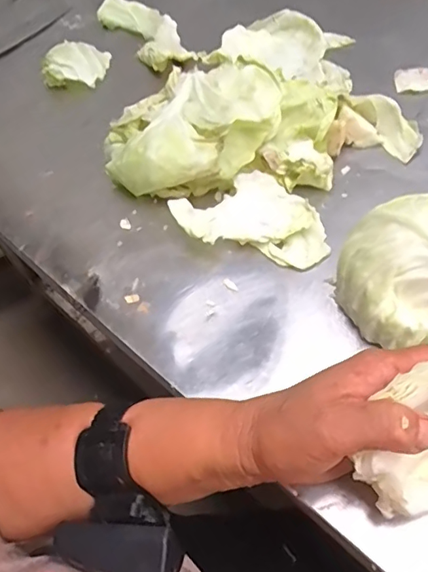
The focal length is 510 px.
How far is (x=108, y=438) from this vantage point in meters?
0.291

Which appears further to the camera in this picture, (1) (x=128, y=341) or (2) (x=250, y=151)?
(2) (x=250, y=151)

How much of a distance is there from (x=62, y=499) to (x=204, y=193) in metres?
0.276

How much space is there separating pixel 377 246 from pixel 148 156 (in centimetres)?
20.7

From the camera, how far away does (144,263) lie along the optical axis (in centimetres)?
41.3

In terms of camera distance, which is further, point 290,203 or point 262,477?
point 290,203

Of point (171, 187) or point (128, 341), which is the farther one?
point (171, 187)

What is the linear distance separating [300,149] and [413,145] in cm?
11.1

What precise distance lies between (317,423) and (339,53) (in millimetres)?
500

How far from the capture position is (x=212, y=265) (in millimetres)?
410

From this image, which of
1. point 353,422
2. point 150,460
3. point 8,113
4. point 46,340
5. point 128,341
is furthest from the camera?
point 46,340

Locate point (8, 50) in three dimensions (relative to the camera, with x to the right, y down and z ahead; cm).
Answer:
(-25.9, -29.5, 64.3)

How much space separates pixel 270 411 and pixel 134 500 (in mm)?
98

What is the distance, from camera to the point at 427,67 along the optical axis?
54.9cm

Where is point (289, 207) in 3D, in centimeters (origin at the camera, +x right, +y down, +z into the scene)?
(6.3, -6.6, 42.5)

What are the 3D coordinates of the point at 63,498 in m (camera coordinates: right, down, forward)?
(-0.090, 0.127, 0.301)

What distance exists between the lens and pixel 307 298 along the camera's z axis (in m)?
0.384

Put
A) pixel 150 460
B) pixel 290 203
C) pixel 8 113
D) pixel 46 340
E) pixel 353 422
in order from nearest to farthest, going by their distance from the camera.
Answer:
pixel 353 422
pixel 150 460
pixel 290 203
pixel 8 113
pixel 46 340

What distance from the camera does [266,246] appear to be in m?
0.411

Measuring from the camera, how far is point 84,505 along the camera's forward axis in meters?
0.302

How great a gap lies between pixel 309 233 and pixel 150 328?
0.151 meters

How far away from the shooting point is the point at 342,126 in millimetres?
467

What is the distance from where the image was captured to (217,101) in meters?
0.445
